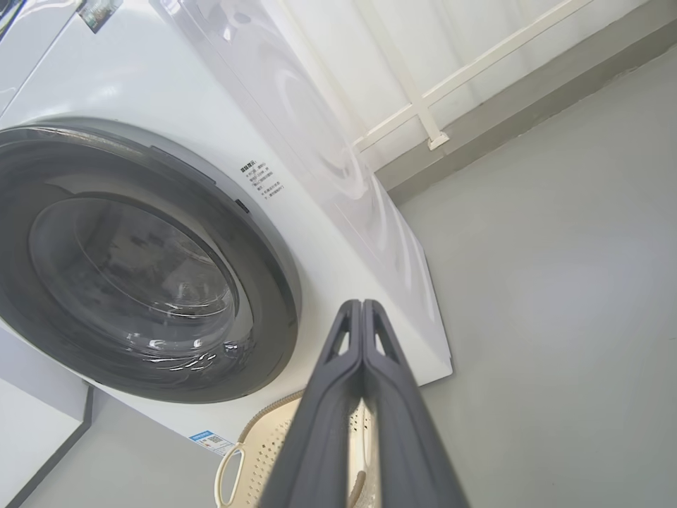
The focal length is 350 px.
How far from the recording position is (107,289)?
58.8 centimetres

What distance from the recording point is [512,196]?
0.922 metres

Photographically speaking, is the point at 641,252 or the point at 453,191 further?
the point at 453,191

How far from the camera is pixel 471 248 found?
864 millimetres

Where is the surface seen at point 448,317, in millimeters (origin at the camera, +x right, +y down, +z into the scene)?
(238, 137, 735)

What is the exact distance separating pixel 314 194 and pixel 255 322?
205 mm

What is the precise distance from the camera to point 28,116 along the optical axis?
15.51 inches

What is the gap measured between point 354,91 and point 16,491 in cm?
226.1

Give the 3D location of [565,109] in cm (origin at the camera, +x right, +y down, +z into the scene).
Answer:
(70.8, -45.5, 107.9)

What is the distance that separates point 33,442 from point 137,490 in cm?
98.9

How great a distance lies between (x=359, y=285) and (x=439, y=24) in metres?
1.061

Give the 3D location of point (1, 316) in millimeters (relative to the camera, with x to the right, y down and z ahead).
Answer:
(-521, 96, 528)

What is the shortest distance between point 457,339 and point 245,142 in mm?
531

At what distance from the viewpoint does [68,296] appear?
560 mm

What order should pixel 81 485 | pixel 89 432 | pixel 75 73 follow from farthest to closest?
pixel 89 432 > pixel 81 485 > pixel 75 73

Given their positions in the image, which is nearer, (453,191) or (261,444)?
(261,444)

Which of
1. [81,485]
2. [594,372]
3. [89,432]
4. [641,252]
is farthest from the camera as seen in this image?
[89,432]

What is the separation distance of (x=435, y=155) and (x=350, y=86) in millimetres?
383

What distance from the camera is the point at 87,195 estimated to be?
16.58 inches

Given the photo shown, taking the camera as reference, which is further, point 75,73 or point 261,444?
point 261,444

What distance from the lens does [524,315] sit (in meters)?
0.623

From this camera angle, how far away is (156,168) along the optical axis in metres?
0.365

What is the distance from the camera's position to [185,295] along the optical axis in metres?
0.565
